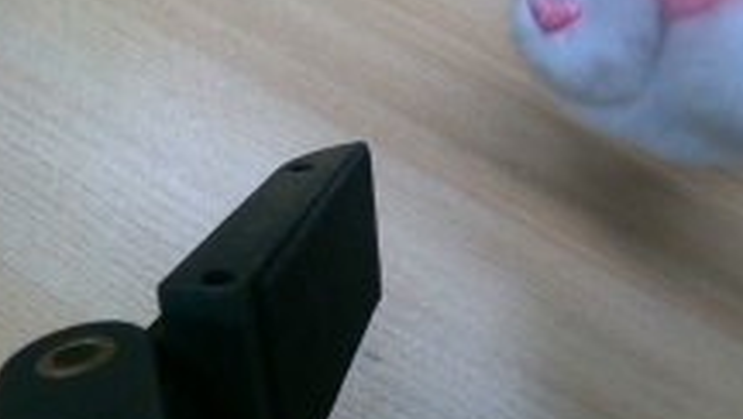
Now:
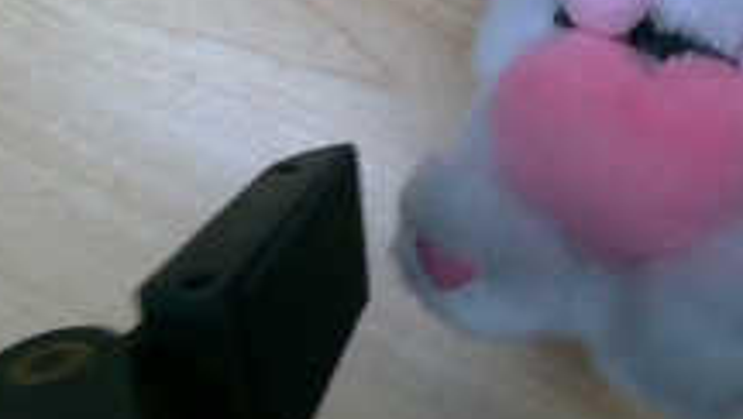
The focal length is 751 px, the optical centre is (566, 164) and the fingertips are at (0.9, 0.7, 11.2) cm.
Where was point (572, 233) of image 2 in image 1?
out of view
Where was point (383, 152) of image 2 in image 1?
[469, 31]
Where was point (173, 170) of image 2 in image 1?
[283, 39]
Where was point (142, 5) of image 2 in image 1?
out of view
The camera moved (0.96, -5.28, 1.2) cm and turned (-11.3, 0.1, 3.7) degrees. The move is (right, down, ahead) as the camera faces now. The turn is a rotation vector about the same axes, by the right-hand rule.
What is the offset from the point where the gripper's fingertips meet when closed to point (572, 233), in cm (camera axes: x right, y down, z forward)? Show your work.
In image 1: out of view, so can't triangulate
Estimated depth ~ 8.2 cm
Right of the camera = (x - centre x) * depth / focal length = (572 - 566) * 8.2 / 751 = 0.1 cm
Down from the camera = (y - centre y) * depth / focal length = (233 - 164) * 8.2 / 751 = 0.8 cm
Offset = (right, down, depth) - fingertips = (0.1, 0.8, 8.2) - (0.9, 0.7, 11.2) = (-0.8, 0.1, -3.0) cm
Is that point where the fingertips would close? maybe
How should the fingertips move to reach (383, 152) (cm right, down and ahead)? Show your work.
In image 1: (469, 31)
Lens distortion: small
Without the rotation = (469, 31) rotated by (11.3, -0.1, -3.7) degrees = (448, -122)
Shift in y = -122 - 152 = -274 px
Pixels from centre = -122 - 164 = -286 px
Depth = (focal length * move down - pixels from centre * move ahead) / shift = (751 * (-5.28) - (-286) * 1.2) / (-274) = (-3965.28 - (-343.2)) / (-274) = -3622.08 / (-274) = 13.2 cm
Right of the camera = (x - centre x) * depth / focal length = (383 - 566) * 13.2 / 751 = -3.2 cm
Down from the camera = (y - centre y) * depth / focal length = (152 - 164) * 13.2 / 751 = -0.2 cm
Offset = (right, down, depth) - fingertips = (-3.2, -0.2, 13.2) - (0.9, 0.7, 11.2) = (-4.1, -0.9, 2.0) cm
Is that point where the fingertips would close? no
